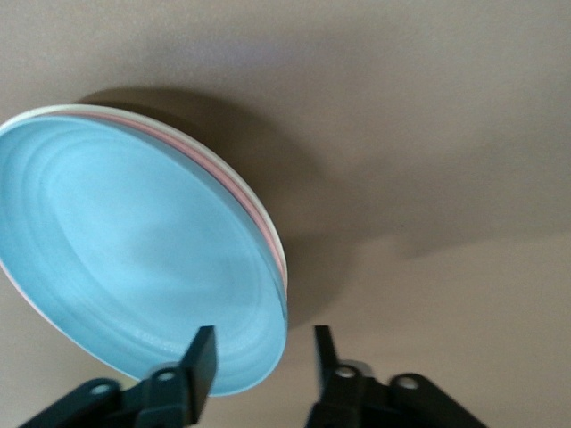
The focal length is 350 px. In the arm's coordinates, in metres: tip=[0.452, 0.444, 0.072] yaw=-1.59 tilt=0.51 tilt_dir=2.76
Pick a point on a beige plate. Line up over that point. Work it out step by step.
Beige plate: pixel (281, 259)
Spot straight below the gripper: (289, 253)
Gap right in the image ≈ 0.003 m
Gap up in the image ≈ 0.028 m
Image right, in the arm's axes = (cos(yaw), sin(yaw)) = (cos(-1.59), sin(-1.59)) = (-0.019, -1.000)
Image up, in the arm's axes = (-sin(yaw), cos(yaw)) = (1.000, -0.019)
Move = gap right × image right + gap up × image up = 0.003 × (-0.019, -1.000) + 0.028 × (1.000, -0.019) = (0.028, -0.004) m
Target = tip + move = (0.452, 0.444) + (0.028, -0.004) = (0.480, 0.440) m
Distance to move = √(0.028² + (-0.004)²) = 0.028 m
Lined up to begin with (within 0.02 m)? 0.028 ≥ 0.02, so no
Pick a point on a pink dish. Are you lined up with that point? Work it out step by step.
Pink dish: pixel (252, 206)
Spot straight below the gripper: (289, 253)
Gap right in the image ≈ -0.009 m
Gap up in the image ≈ 0.058 m
Image right, in the arm's axes = (cos(yaw), sin(yaw)) = (cos(-1.59), sin(-1.59)) = (-0.019, -1.000)
Image up, in the arm's axes = (-sin(yaw), cos(yaw)) = (1.000, -0.019)
Move = gap right × image right + gap up × image up = -0.009 × (-0.019, -1.000) + 0.058 × (1.000, -0.019) = (0.058, 0.008) m
Target = tip + move = (0.452, 0.444) + (0.058, 0.008) = (0.510, 0.452) m
Distance to move = √(0.058² + 0.008²) = 0.059 m
Lined up (within 0.02 m)? 0.059 ≥ 0.02, so no
